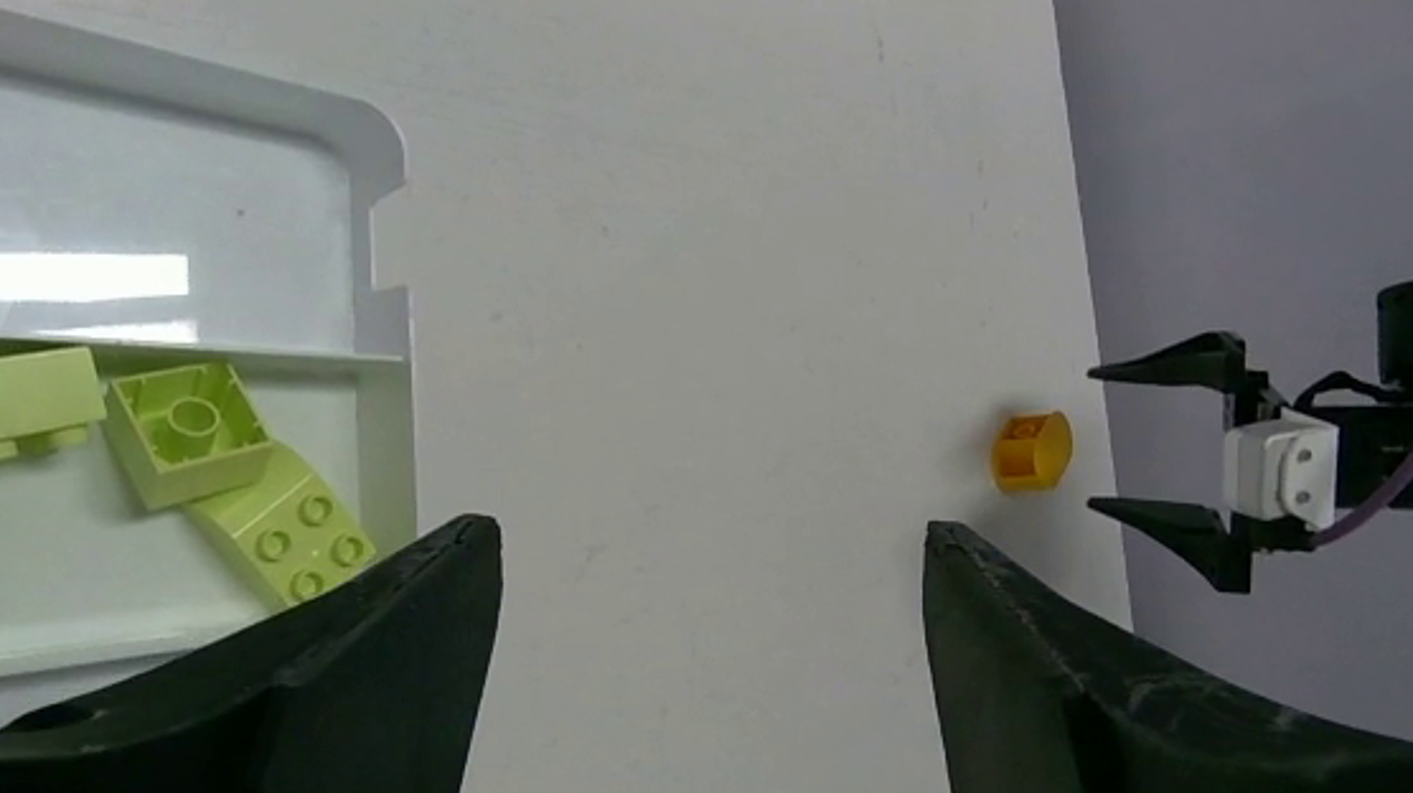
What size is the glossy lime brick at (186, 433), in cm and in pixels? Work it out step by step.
True span ≈ 3.6 cm
Edges: (170, 370), (203, 495)
Apparent span = sqrt((203 - 170)^2 + (495 - 370)^2) = 129 px
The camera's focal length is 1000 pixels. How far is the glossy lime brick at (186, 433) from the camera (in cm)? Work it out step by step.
Depth = focal length * true span / apparent span = 1000 * 3.6 / 129 = 27.9 cm
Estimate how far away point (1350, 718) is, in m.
0.78
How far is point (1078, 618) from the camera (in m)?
0.10
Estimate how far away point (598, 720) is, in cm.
40.0
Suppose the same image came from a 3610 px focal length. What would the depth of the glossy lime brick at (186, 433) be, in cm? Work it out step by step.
Depth = focal length * true span / apparent span = 3610 * 3.6 / 129 = 100.7 cm
